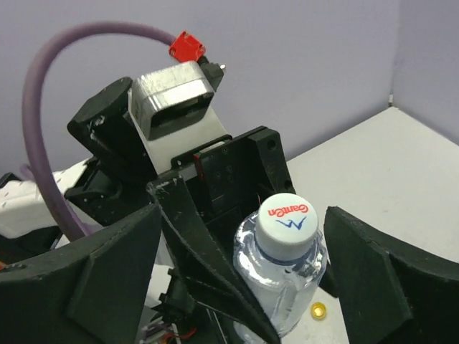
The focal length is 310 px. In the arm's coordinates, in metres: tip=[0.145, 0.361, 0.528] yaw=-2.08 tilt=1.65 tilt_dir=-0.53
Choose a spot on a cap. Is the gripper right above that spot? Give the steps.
Cap: at (285, 217)
Going straight down, the gripper lands at: (253, 239)
Gap right in the picture ≈ 0.020 m
Gap up in the picture ≈ 0.002 m
Picture right, in the arm's axes = (cos(yaw), sin(yaw)) = (cos(-2.08), sin(-2.08)) = (-0.487, -0.873)
Picture up, in the arm's axes = (-sin(yaw), cos(yaw)) = (0.873, -0.487)
Move = gap right × picture right + gap up × picture up = 0.020 × (-0.487, -0.873) + 0.002 × (0.873, -0.487) = (-0.008, -0.018) m
New position = tip + move = (0.145, 0.361) + (-0.008, -0.018) = (0.137, 0.343) m
Length of the move = √((-0.008)² + (-0.018)²) = 0.01970 m
Lined up (within 0.02 m)? 0.01970 < 0.02, so yes
